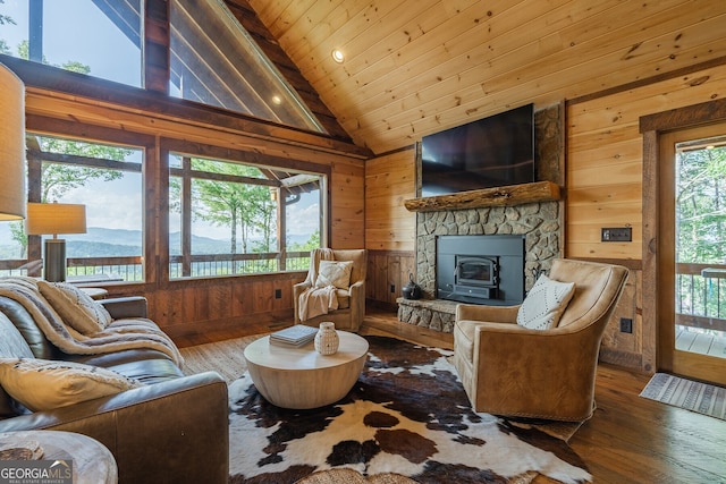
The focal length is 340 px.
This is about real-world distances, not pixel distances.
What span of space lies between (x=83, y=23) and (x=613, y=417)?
548 cm

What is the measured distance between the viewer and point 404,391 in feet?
7.62

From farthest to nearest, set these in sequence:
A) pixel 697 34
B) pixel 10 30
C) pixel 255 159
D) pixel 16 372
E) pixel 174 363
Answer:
pixel 255 159 → pixel 10 30 → pixel 697 34 → pixel 174 363 → pixel 16 372

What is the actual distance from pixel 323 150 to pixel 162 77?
2.08 metres

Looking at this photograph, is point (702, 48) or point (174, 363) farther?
point (702, 48)

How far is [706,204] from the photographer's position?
2619 mm

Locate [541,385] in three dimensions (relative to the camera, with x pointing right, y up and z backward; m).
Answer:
(1.01, -0.81, -1.89)

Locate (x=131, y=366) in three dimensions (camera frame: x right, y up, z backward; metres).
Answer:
(-1.15, -0.62, -1.67)

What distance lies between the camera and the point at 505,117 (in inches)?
138

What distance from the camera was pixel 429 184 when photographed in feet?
14.2

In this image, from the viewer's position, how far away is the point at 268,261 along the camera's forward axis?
5.02m

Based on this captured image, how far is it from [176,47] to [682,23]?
15.2 ft

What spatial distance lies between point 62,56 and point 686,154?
552 cm

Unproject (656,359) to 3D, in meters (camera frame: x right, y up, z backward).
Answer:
(2.36, -0.95, -2.71)

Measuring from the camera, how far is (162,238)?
12.0ft

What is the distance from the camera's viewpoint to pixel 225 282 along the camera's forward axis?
4.15 meters

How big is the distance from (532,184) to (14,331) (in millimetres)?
3657

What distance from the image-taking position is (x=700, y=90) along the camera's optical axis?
251cm

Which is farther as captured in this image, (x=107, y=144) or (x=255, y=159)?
(x=255, y=159)

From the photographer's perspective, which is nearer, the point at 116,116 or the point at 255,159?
the point at 116,116

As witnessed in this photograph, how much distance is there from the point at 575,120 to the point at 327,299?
9.90ft

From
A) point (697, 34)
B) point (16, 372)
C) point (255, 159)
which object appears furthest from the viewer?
point (255, 159)

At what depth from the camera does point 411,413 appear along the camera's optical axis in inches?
80.4
